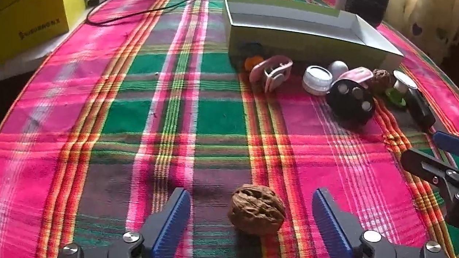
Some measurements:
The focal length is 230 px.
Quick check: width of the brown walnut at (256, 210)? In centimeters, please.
2.8 centimeters.
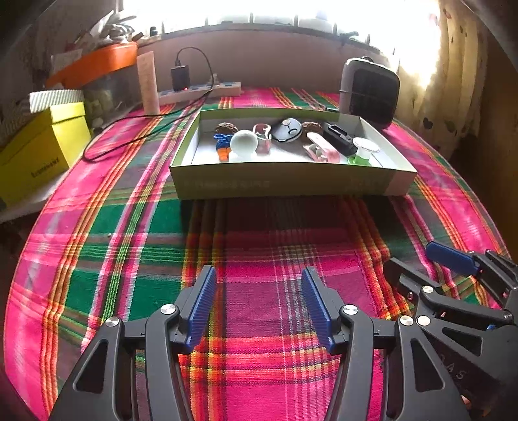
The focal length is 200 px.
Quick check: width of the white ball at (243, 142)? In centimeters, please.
2.5 centimeters.
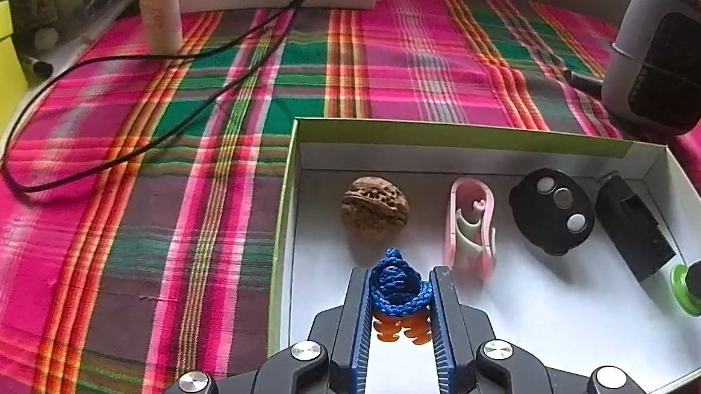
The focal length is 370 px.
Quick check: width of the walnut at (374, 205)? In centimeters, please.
2.9 centimeters.
